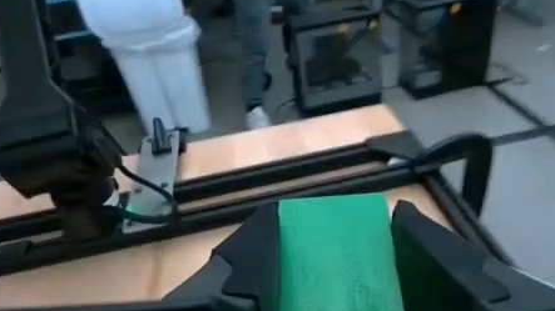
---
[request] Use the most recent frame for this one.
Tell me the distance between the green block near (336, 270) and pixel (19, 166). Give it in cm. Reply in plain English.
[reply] Measured in 3D, the distance from the green block near (336, 270) to pixel (19, 166) is 35.9 centimetres.
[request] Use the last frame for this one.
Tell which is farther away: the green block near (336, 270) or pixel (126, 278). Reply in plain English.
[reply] When the green block near (336, 270) and pixel (126, 278) are compared by camera distance, the farther is pixel (126, 278).
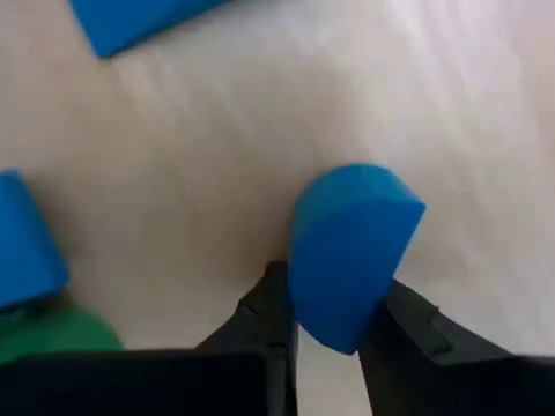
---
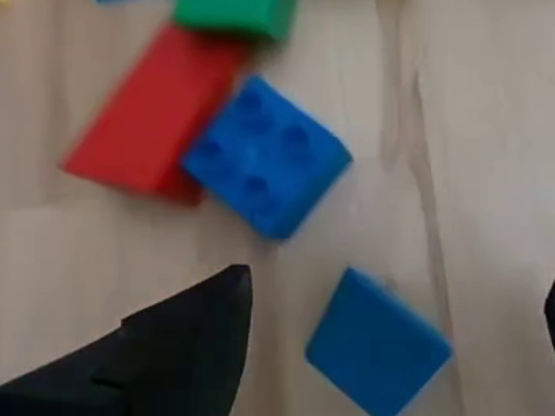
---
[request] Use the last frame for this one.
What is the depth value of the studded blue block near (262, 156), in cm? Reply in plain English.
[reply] The studded blue block near (262, 156) lies at roughly 14.1 centimetres from the camera.
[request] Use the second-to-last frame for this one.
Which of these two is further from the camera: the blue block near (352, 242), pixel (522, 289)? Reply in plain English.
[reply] Of the blue block near (352, 242) and pixel (522, 289), the one sitting further away is pixel (522, 289).
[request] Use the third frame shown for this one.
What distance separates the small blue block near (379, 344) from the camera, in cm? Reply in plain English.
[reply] The camera sees the small blue block near (379, 344) at a depth of 13.2 centimetres.
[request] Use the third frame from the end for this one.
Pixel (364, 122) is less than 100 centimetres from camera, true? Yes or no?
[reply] Yes
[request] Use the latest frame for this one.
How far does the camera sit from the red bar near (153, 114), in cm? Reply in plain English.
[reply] Judging by eye, the red bar near (153, 114) is 15.7 centimetres from the camera.
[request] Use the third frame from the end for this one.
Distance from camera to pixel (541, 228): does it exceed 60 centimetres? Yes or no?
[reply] Yes
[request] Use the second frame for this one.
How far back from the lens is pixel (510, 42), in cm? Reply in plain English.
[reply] Seen from the camera, pixel (510, 42) lies at a depth of 9.2 centimetres.
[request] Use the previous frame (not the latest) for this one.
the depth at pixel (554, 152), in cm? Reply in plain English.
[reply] The distance from the camera to pixel (554, 152) is 9.8 centimetres.
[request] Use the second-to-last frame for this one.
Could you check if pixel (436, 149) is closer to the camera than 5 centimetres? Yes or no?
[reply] No
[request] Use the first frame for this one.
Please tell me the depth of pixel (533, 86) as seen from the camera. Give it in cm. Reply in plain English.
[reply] The camera is separated from pixel (533, 86) by 226.8 centimetres.
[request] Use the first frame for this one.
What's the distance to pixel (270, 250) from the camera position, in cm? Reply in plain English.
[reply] The photo places pixel (270, 250) at a depth of 7.8 centimetres.
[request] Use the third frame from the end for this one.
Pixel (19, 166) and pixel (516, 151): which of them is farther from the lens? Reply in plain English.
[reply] Between pixel (19, 166) and pixel (516, 151), the more distant from the lens is pixel (516, 151).
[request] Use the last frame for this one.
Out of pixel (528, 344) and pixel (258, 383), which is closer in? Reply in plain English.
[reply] Of pixel (528, 344) and pixel (258, 383), nearest the camera position is pixel (528, 344).
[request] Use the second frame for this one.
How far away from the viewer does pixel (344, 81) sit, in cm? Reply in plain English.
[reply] The distance between the camera and pixel (344, 81) comes out to 9.4 centimetres.
